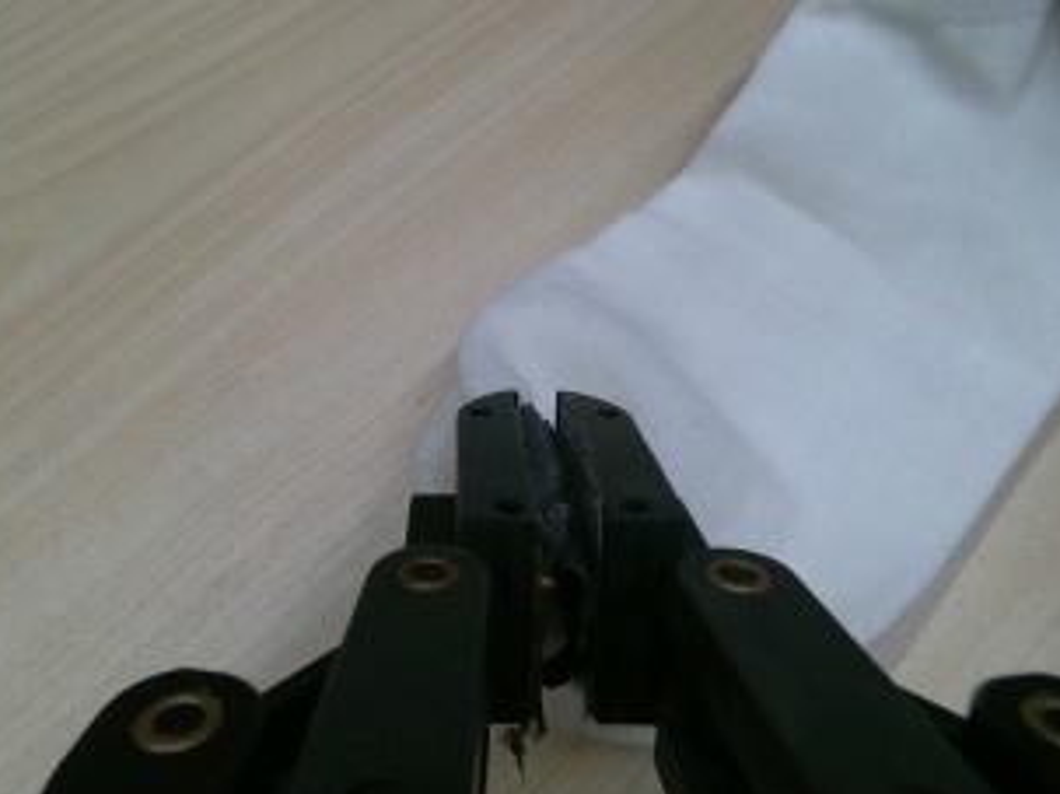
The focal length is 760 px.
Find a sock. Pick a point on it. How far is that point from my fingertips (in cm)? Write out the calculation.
Where the fingertips would meet: at (537, 470), depth ≈ 11.4 cm
Sock: at (841, 316), depth ≈ 14.1 cm
Ahead = object depth - fingertip depth = 14.1 - 11.4 = 2.7 cm
Right of the fingertips ≈ 5.9 cm
Down from the fingertips ≈ -2.7 cm
Total distance = sqrt(ahead^2 + right^2 + down^2) = sqrt(2.7^2 + 5.9^2 + (-2.7)^2) = 7.0 cm
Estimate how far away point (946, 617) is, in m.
0.123
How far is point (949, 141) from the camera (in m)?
0.162
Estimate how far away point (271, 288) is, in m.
0.155
